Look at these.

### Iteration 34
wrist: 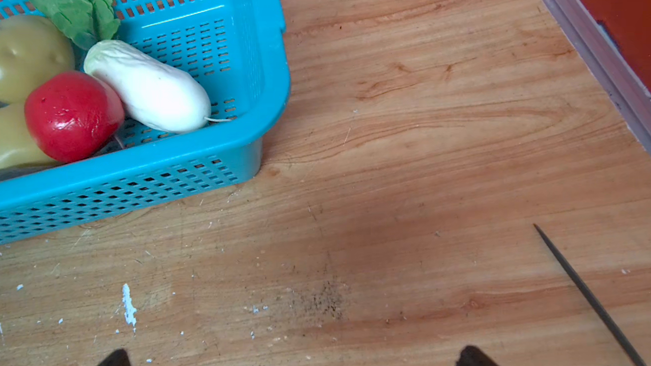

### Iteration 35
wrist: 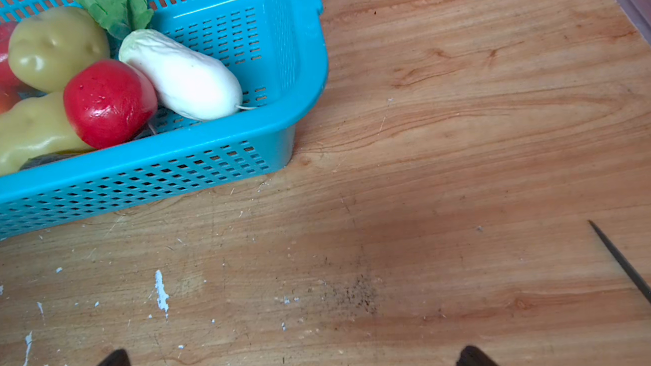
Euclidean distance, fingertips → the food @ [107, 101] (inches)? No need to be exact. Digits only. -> 8
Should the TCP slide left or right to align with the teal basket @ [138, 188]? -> left
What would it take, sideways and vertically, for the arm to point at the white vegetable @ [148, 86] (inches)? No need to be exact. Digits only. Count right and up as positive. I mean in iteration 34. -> (-4, 1)
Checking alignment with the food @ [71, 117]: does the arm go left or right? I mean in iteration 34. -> left
